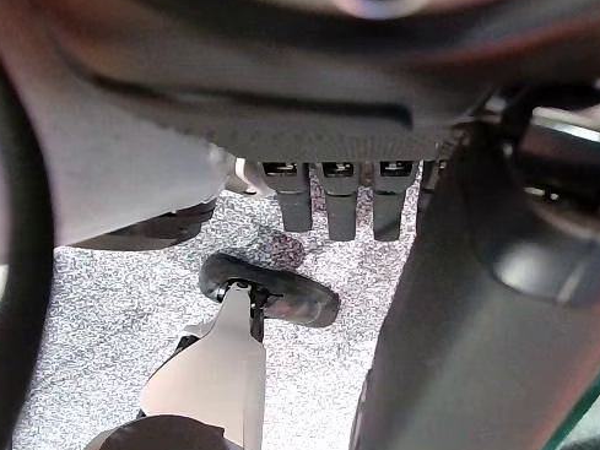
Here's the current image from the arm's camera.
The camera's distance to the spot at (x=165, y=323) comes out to 23.9 inches.
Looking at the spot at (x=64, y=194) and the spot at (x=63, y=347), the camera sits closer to the spot at (x=64, y=194).
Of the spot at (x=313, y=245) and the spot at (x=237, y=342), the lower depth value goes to the spot at (x=237, y=342).
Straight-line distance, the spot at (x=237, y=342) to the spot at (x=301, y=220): 10.5 inches.
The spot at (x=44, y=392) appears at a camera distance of 26.3 inches.
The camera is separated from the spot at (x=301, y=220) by 6.6 inches.
